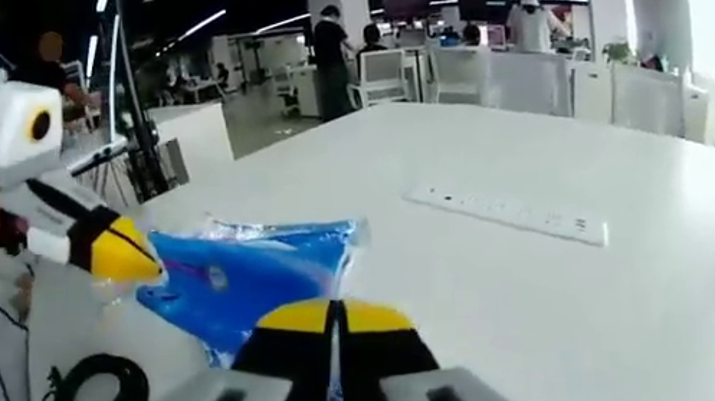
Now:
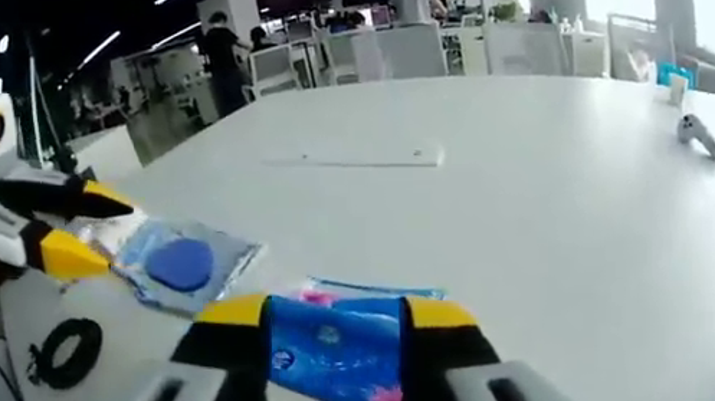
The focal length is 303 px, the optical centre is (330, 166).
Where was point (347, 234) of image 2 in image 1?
[513, 334]
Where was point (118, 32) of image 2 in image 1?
[224, 10]
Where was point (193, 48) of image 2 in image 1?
[299, 38]
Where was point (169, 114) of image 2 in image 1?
[266, 99]
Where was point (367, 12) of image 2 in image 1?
[483, 29]
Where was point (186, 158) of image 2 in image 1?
[290, 162]
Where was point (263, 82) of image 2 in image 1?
[371, 84]
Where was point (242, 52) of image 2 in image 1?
[348, 50]
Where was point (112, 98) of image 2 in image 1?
[211, 73]
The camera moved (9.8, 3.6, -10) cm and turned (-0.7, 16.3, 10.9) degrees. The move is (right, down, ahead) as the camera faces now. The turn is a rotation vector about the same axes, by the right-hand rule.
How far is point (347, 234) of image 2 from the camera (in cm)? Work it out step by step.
In image 1: (513, 334)
Lens distortion: too large to triangulate
Depth ≈ 33.0 cm
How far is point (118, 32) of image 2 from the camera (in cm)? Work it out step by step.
In image 1: (224, 10)
Lens distortion: too large to triangulate
Depth ≈ 429.6 cm
